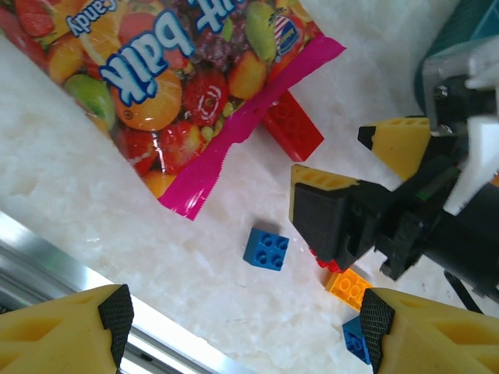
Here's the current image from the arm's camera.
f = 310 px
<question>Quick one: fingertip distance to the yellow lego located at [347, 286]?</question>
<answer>252 mm</answer>
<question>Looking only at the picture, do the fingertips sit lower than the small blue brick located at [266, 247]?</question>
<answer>yes</answer>
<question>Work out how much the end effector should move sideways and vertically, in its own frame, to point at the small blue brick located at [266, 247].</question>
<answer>18 mm right / 94 mm down</answer>
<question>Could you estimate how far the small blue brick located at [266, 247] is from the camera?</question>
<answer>274 mm</answer>
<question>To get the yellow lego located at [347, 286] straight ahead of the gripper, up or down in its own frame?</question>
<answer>down</answer>
